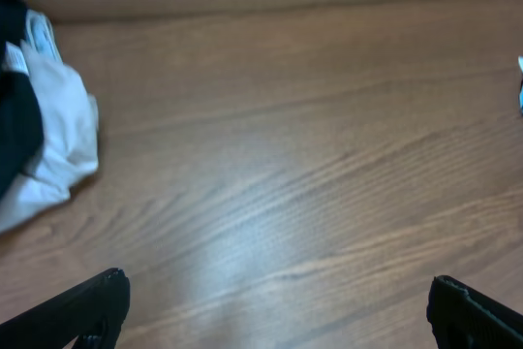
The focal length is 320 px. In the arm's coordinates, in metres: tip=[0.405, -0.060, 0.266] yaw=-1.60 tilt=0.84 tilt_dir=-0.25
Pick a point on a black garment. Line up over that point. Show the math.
Black garment: pixel (5, 112)
Going straight down, the gripper lands at: (219, 290)
Error right in the picture ≈ -0.194 m
Error up in the picture ≈ 0.137 m
Picture right, in the arm's axes = (cos(yaw), sin(yaw)) = (cos(-1.60), sin(-1.60)) = (-0.029, -1.000)
Picture up, in the arm's axes = (-sin(yaw), cos(yaw)) = (1.000, -0.029)
Move = error right × picture right + error up × picture up = -0.194 × (-0.029, -1.000) + 0.137 × (1.000, -0.029) = (0.143, 0.190) m
New position = tip + move = (0.405, -0.060) + (0.143, 0.190) = (0.548, 0.130) m
Length of the move = √(0.143² + 0.190²) = 0.238 m
Lined up before moving (within 0.02 m)? 0.238 ≥ 0.02, so no
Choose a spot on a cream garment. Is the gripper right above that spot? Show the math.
Cream garment: pixel (63, 163)
Going straight down, the gripper lands at: (219, 290)
Error right in the picture ≈ -0.152 m
Error up in the picture ≈ 0.107 m
Picture right, in the arm's axes = (cos(yaw), sin(yaw)) = (cos(-1.60), sin(-1.60)) = (-0.029, -1.000)
Picture up, in the arm's axes = (-sin(yaw), cos(yaw)) = (1.000, -0.029)
Move = error right × picture right + error up × picture up = -0.152 × (-0.029, -1.000) + 0.107 × (1.000, -0.029) = (0.111, 0.149) m
New position = tip + move = (0.405, -0.060) + (0.111, 0.149) = (0.516, 0.089) m
Length of the move = √(0.111² + 0.149²) = 0.186 m
Lined up (within 0.02 m)? 0.186 ≥ 0.02, so no
